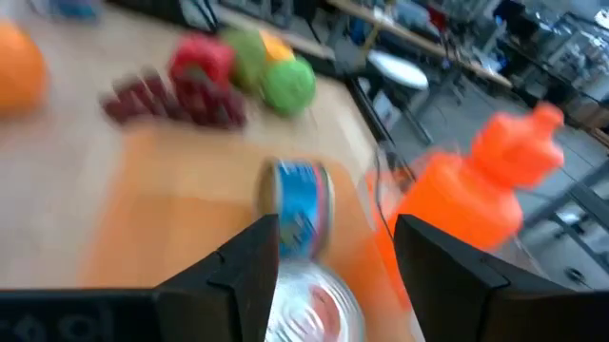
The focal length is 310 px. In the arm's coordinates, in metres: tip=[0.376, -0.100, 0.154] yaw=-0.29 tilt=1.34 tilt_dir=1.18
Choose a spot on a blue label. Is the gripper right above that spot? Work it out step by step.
Blue label: pixel (304, 206)
Going straight down, the gripper lands: below the picture
Offset right in the picture ≈ 0.016 m
Offset up in the picture ≈ 0.087 m
Picture right, in the arm's axes = (cos(yaw), sin(yaw)) = (cos(-0.29), sin(-0.29)) = (0.958, -0.286)
Picture up, in the arm's axes = (-sin(yaw), cos(yaw)) = (0.286, 0.958)
Move = offset right × picture right + offset up × picture up = 0.016 × (0.958, -0.286) + 0.087 × (0.286, 0.958) = (0.040, 0.079) m
Goal = tip + move = (0.376, -0.100) + (0.040, 0.079) = (0.416, -0.021) m
Distance to move = √(0.040² + 0.079²) = 0.089 m
Lined up (within 0.02 m)? 0.089 ≥ 0.02, so no
